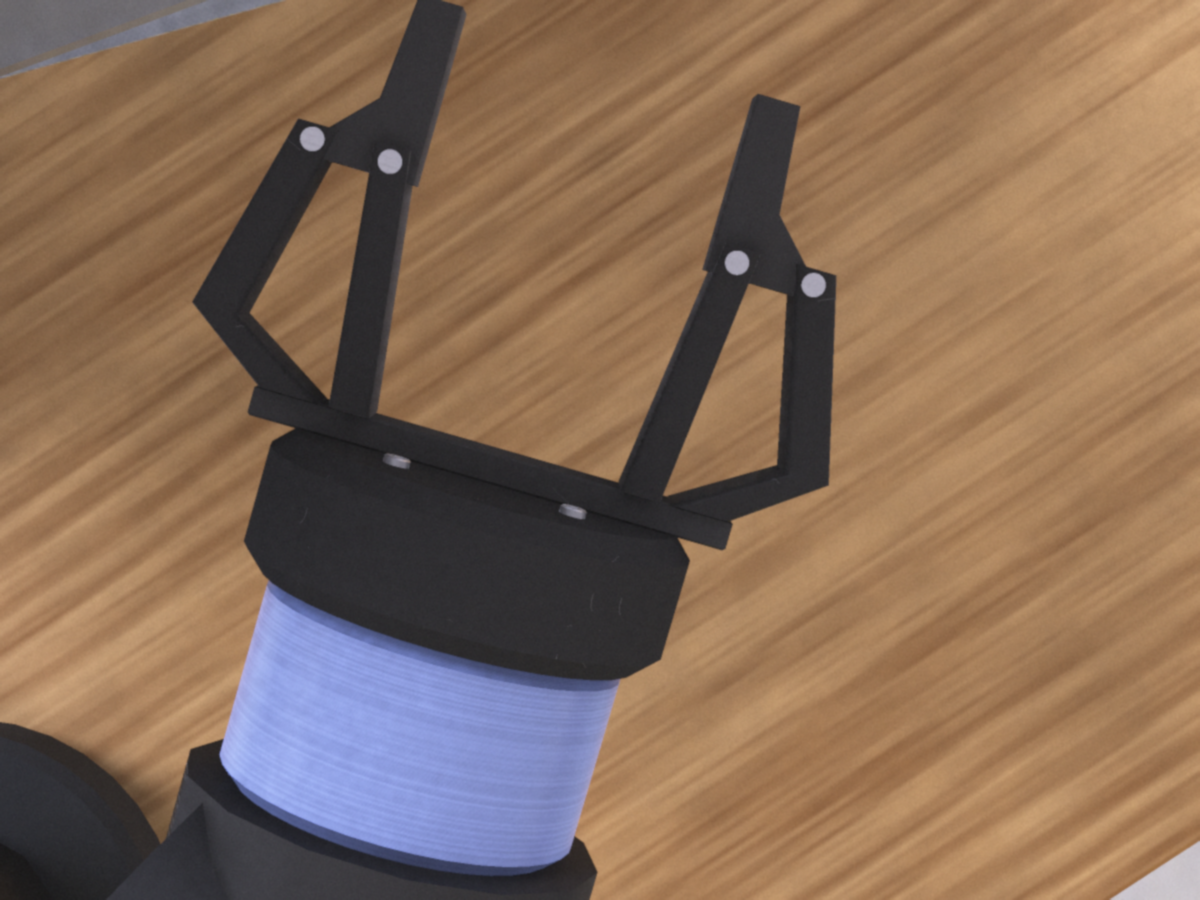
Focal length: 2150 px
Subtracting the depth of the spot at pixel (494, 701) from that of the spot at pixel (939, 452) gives 12.8 inches.
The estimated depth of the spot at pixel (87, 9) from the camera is 27.9 inches.
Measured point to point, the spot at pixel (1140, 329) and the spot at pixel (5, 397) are 14.9 inches apart.
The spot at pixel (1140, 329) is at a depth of 28.1 inches.
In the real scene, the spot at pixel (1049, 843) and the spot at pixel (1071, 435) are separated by 5.3 inches, point to point.
